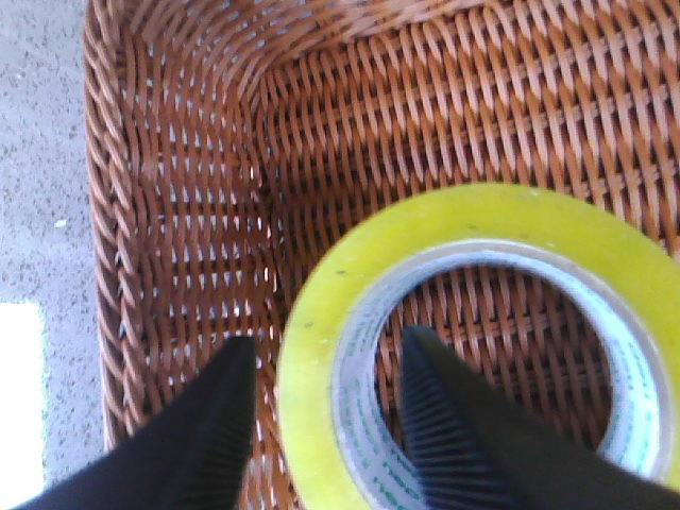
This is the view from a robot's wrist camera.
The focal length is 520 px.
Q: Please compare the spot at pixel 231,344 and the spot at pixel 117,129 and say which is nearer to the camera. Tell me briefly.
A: The spot at pixel 231,344 is nearer.
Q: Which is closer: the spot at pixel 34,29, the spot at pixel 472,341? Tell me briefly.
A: The spot at pixel 472,341, I think.
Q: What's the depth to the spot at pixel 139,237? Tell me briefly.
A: Approximately 0.176 meters.
